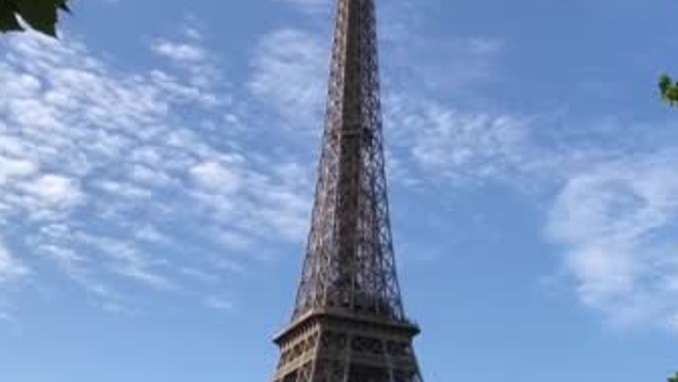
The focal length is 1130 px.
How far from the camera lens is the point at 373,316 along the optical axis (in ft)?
257

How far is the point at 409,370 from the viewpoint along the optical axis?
78524mm

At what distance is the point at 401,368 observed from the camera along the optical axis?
257 feet

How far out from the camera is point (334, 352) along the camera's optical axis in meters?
76.7

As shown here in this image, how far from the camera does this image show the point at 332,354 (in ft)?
251

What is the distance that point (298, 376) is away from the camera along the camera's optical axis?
78.0 meters

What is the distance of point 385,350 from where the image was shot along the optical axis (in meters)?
78.4

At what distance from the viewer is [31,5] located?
461cm

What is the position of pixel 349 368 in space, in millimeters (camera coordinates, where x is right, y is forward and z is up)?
(686, 77161, -12175)

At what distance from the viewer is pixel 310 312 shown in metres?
77.4
